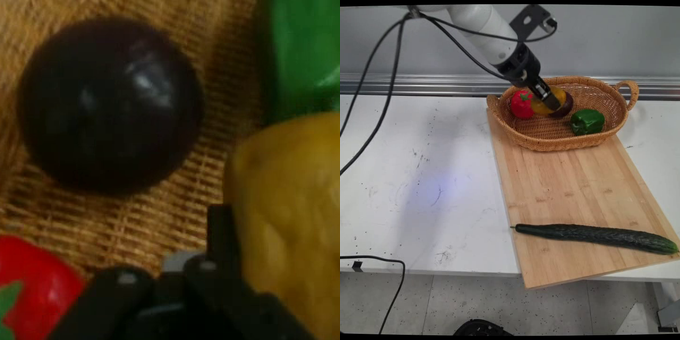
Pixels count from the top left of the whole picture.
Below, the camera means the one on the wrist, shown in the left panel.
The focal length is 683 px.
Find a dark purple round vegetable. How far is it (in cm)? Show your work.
Location: (109, 105)
Edges: (17, 106), (202, 106)
Size in pixels = 202 − 17 = 185 px
Actual size ≈ 7.7 cm
Depth = focal length × actual size / size in pixels = 683 × 7.7 / 185 = 28.4 cm
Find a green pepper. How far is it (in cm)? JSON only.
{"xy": [335, 36], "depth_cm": 29.7}
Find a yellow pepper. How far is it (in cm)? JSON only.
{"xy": [331, 225], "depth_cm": 15.6}
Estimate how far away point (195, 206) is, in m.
0.329
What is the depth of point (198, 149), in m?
0.339
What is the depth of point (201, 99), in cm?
30.2
